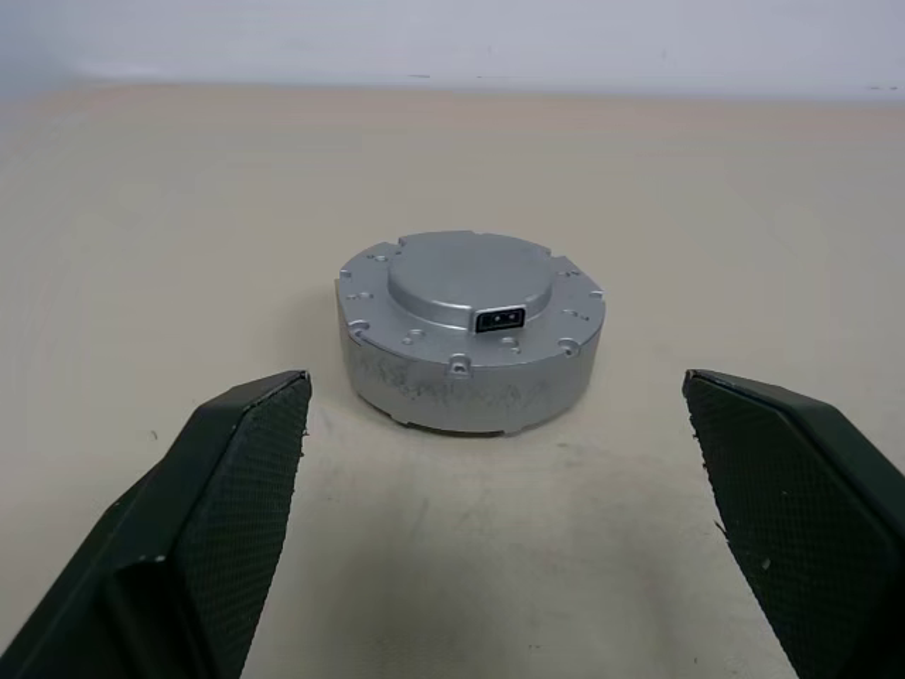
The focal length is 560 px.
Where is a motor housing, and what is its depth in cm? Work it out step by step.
Position in the image: (471, 334)
Edge pixels: (341, 332), (601, 332)
Span in pixels = 601 − 341 = 260 px
Actual span ≈ 8.4 cm
Distance = focal length × actual span / span in pixels = 560 × 8.4 / 260 = 18.1 cm
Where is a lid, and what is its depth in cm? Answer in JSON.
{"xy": [474, 276], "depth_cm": 18.9}
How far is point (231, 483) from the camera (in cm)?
6.7
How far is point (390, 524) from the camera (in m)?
0.16
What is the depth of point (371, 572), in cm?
14.4
